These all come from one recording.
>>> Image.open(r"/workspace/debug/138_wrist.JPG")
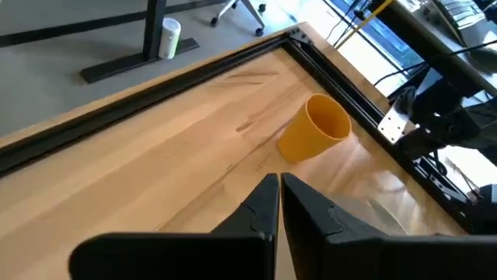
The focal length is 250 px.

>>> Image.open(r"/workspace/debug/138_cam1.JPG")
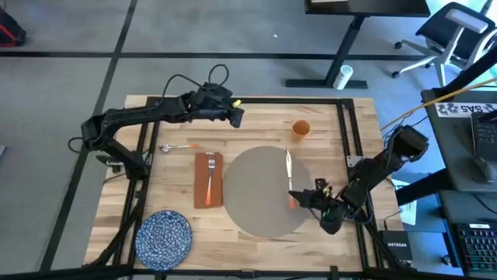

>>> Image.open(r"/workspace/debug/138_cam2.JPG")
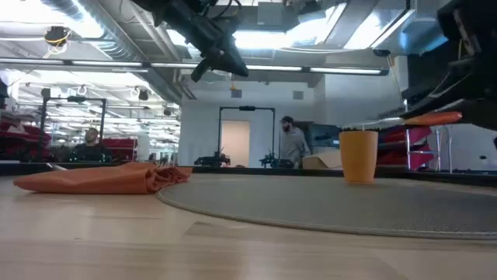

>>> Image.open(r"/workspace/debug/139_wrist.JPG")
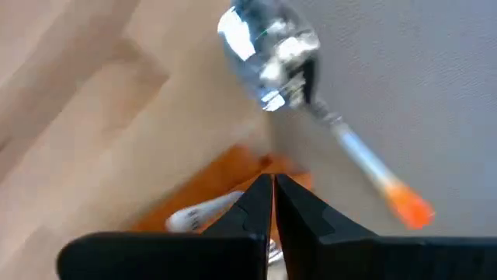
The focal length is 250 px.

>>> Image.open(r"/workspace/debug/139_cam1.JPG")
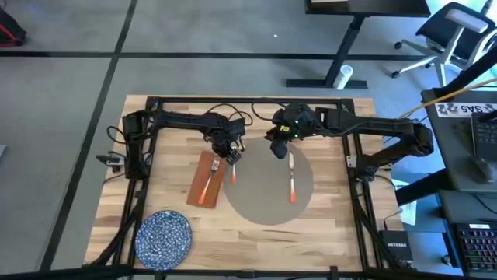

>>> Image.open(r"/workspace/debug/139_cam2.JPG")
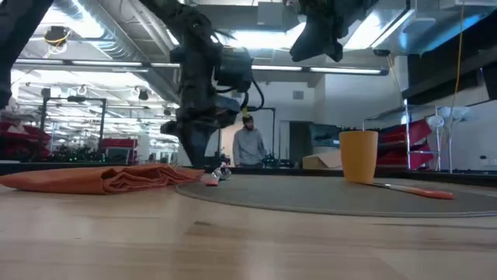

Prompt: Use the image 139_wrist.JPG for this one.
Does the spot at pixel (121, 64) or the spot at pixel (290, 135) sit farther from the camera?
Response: spot at pixel (290, 135)

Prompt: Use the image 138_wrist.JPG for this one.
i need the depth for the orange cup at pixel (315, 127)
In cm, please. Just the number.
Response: 33.5

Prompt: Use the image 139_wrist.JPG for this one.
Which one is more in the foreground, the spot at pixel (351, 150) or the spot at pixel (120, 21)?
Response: spot at pixel (120, 21)

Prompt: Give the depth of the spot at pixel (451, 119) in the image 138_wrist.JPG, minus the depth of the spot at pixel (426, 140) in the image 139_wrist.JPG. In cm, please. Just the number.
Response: 31.4

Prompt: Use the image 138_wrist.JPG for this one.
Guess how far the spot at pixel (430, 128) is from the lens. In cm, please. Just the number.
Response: 48.6

